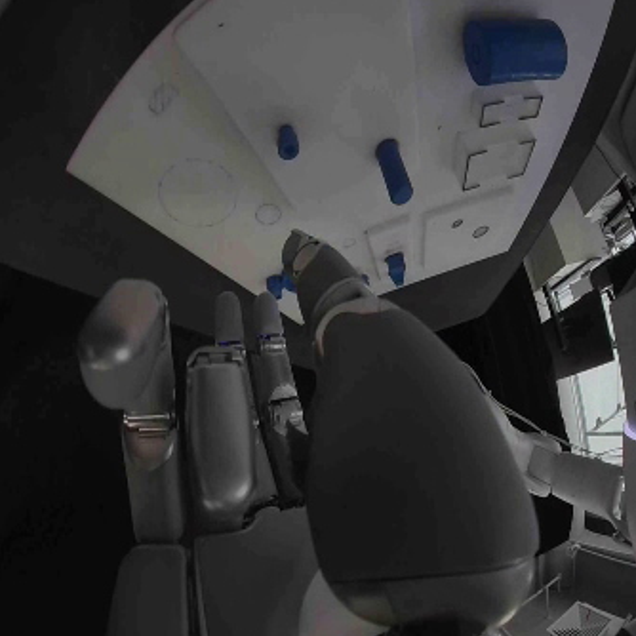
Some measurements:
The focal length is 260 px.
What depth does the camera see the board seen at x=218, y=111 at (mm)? 131 millimeters.
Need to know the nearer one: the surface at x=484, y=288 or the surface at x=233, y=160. The surface at x=233, y=160.
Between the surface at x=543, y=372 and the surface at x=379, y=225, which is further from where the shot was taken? The surface at x=543, y=372.
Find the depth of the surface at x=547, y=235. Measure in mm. 1083 millimeters.
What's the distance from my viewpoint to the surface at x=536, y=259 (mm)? 1200 millimeters.
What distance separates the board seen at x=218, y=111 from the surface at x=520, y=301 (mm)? 1663 millimeters.
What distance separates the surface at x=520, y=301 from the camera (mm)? 1232 millimeters.
